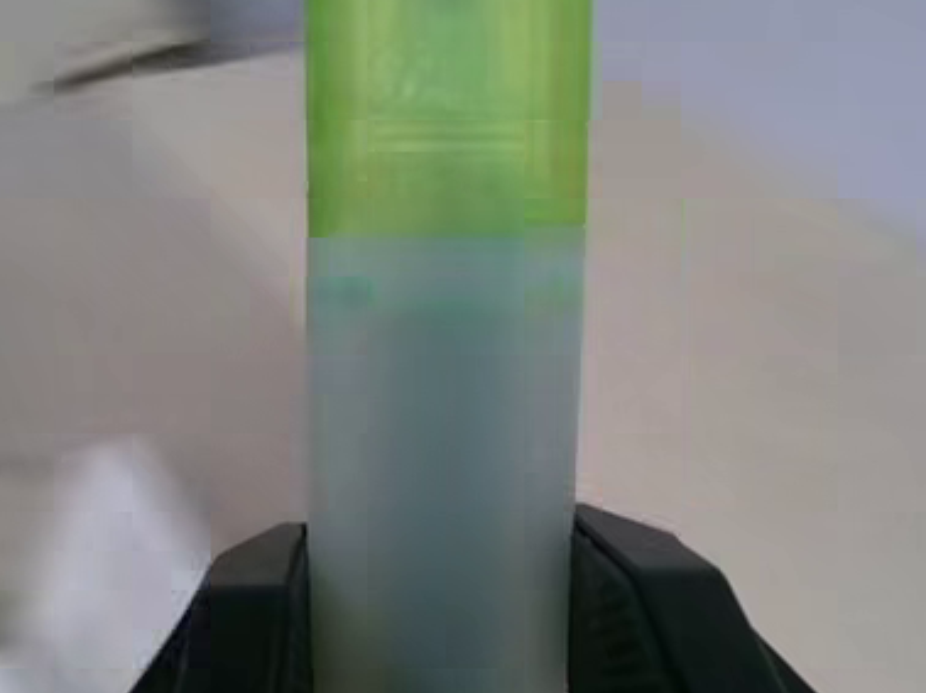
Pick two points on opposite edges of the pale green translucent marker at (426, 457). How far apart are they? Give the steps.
Real size: about 2.3 cm
Endpoints: (314, 457), (572, 457)
Apparent size = 572 - 314 = 258 px
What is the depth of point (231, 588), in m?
0.075
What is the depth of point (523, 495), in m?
0.083
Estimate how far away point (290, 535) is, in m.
0.089
